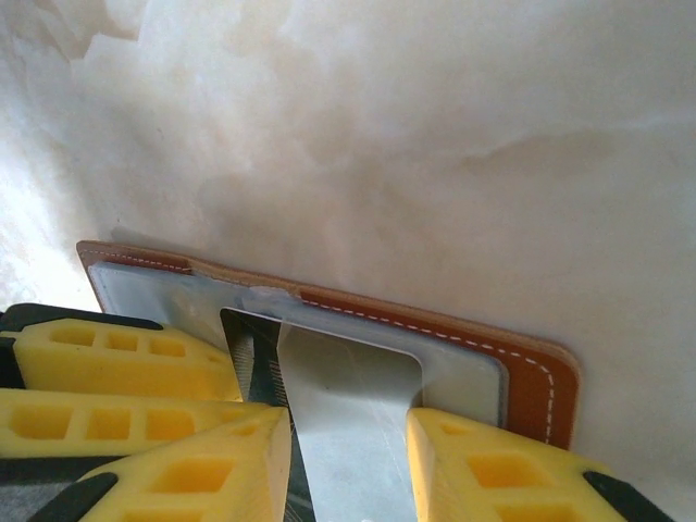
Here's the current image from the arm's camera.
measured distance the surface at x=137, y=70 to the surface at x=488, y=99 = 3.3 in.
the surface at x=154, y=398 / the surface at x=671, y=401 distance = 3.9 in.
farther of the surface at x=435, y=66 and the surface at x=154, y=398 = The surface at x=154, y=398.
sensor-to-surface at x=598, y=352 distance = 2.7 in.
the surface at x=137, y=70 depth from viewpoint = 4.0 in.
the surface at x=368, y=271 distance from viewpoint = 3.4 in.
